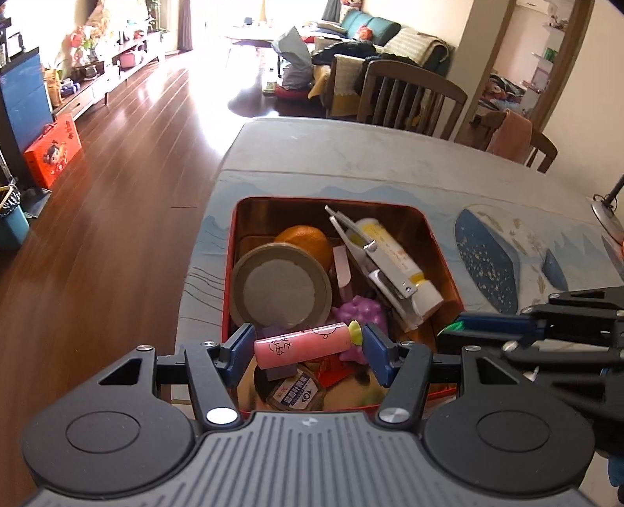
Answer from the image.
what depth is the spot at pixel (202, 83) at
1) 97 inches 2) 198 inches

1)

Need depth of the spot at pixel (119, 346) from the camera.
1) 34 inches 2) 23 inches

1)

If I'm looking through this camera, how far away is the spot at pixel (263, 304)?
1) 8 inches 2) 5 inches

1)

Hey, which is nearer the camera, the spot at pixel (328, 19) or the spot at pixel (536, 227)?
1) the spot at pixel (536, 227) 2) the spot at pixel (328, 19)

1)

